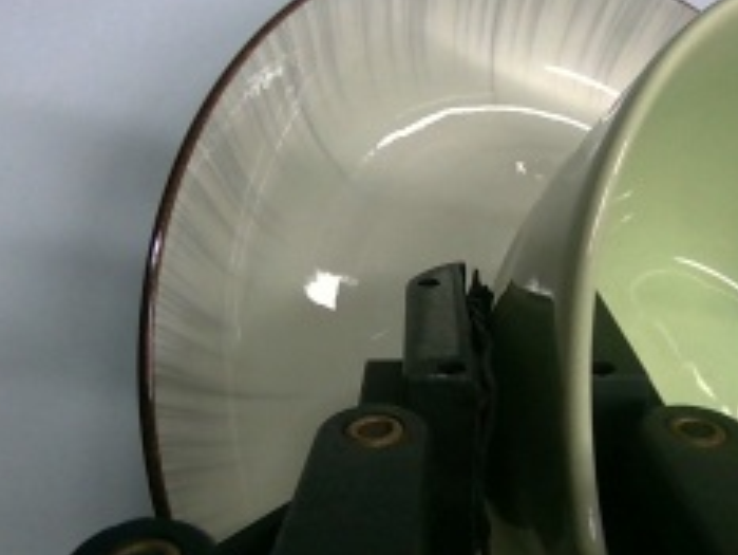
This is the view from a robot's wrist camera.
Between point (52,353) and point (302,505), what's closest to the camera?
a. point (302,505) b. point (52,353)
a
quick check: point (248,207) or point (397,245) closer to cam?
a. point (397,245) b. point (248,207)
b
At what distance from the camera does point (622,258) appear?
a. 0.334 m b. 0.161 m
b
